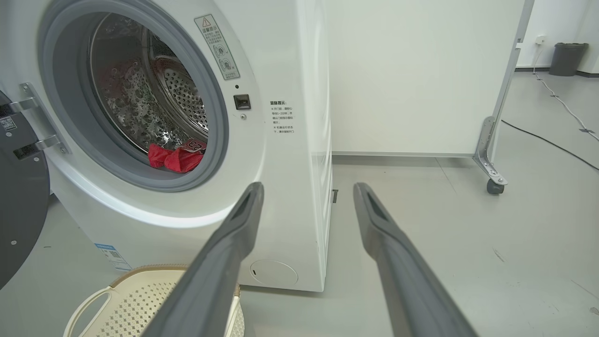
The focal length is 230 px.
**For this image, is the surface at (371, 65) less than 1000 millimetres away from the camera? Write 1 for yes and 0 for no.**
1

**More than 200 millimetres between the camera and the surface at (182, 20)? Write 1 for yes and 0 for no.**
1

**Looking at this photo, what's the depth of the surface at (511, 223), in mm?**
647

